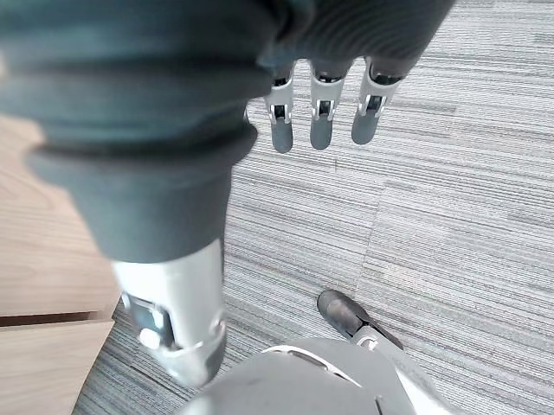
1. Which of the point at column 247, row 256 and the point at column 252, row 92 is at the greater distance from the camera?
The point at column 247, row 256
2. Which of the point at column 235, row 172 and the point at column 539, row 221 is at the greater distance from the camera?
The point at column 235, row 172
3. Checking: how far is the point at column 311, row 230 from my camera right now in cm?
Around 58 cm
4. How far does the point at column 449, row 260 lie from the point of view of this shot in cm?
Around 49 cm
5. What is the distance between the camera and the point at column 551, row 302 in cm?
Around 44 cm
